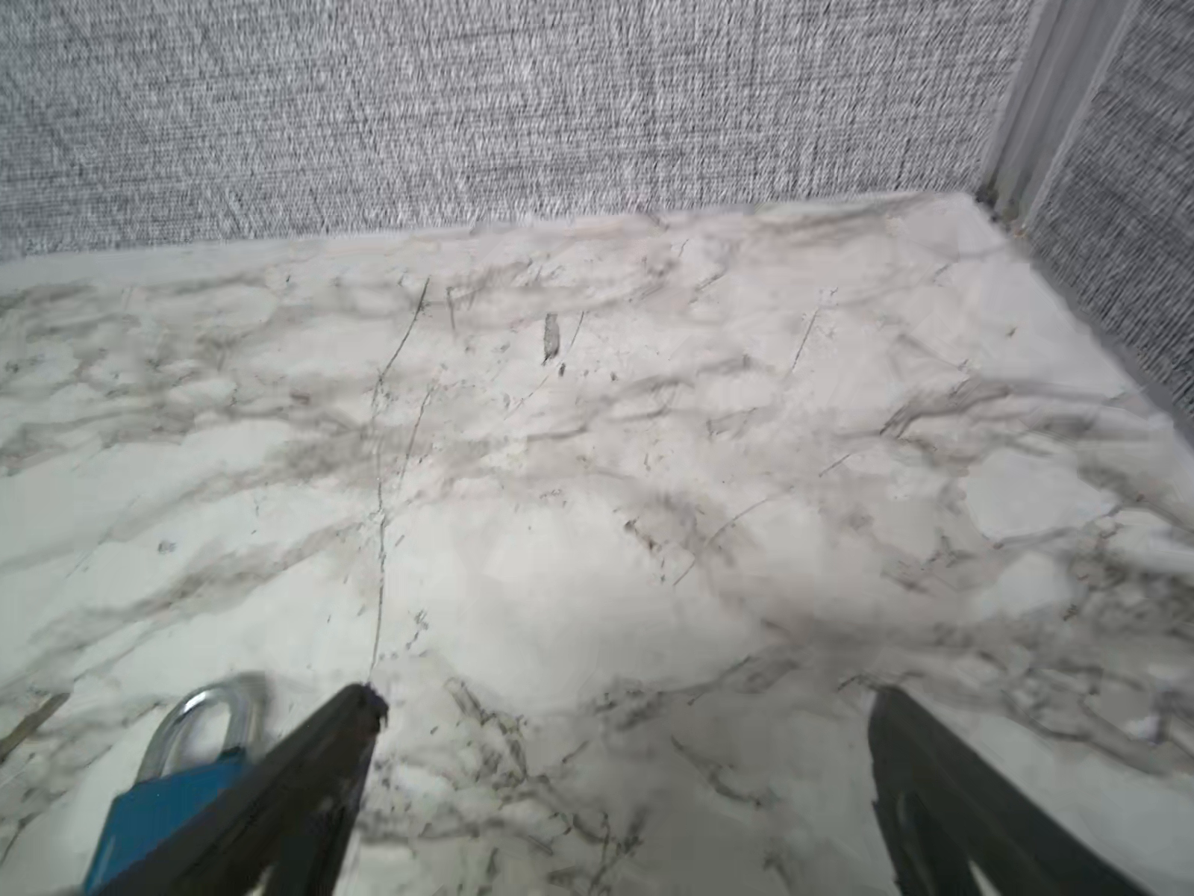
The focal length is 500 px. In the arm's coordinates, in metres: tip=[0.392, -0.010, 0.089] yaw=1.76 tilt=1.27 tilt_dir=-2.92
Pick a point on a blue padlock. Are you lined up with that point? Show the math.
Blue padlock: at (172, 792)
Going straight down, the gripper lands at: (644, 809)
Offset right in the image ≈ -0.141 m
Offset up in the image ≈ 0.005 m
Image right, in the arm's axes = (cos(yaw), sin(yaw)) = (cos(1.76), sin(1.76)) = (-0.188, 0.982)
Image up, in the arm's axes = (-sin(yaw), cos(yaw)) = (-0.982, -0.188)
Move = offset right · image right + offset up · image up = -0.141 · (-0.188, 0.982) + 0.005 · (-0.982, -0.188) = (0.022, -0.139) m
New position = tip + move = (0.392, -0.010) + (0.022, -0.139) = (0.414, -0.149) m
Distance to move = √(0.022² + (-0.139)²) = 0.141 m
Lined up (within 0.02 m)? 0.141 ≥ 0.02, so no
